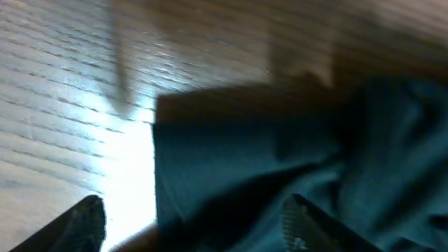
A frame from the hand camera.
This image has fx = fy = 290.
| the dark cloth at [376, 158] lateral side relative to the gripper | right |
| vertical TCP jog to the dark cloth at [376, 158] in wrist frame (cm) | up: 1.3 |
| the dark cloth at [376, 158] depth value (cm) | 9.9 |
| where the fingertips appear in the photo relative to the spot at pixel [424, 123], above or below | below |
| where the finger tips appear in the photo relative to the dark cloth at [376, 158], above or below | below |
